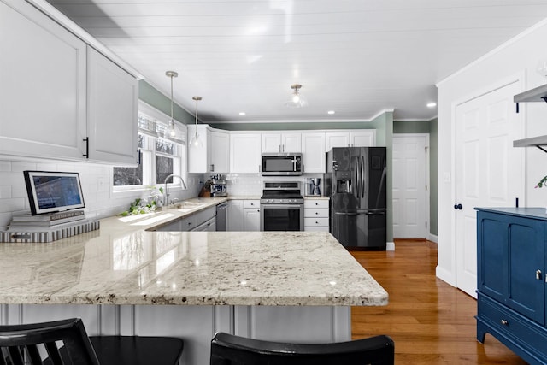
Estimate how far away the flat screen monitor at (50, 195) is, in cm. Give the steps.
Edges: (26, 192), (82, 192)
True size: about 32.8 cm
Apparent size = 82 - 26 = 56 px
Focal length: about 280 px
Depth = focal length * true size / apparent size = 280 * 32.8 / 56 = 164.0 cm
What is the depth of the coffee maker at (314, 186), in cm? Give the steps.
Edges: (313, 177), (313, 195)
True size: about 34.7 cm
Apparent size = 195 - 177 = 18 px
Depth = focal length * true size / apparent size = 280 * 34.7 / 18 = 539.8 cm
